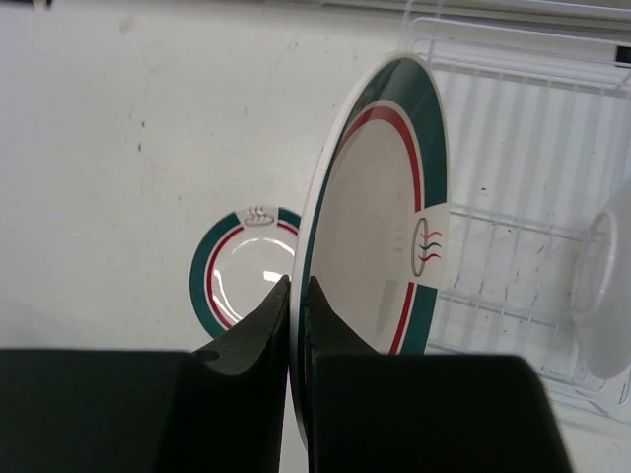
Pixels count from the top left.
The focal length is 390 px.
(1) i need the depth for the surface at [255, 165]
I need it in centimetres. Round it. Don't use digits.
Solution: fifty-five centimetres
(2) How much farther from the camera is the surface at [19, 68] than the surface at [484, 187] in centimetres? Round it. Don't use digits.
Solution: fifteen centimetres
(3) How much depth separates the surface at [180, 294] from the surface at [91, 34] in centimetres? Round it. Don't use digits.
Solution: nine centimetres
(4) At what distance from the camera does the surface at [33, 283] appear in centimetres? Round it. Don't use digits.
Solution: fifty-nine centimetres
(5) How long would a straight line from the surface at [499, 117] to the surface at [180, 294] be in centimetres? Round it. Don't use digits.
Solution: fifty centimetres
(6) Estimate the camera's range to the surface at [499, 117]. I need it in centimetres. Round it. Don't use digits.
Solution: fifty centimetres
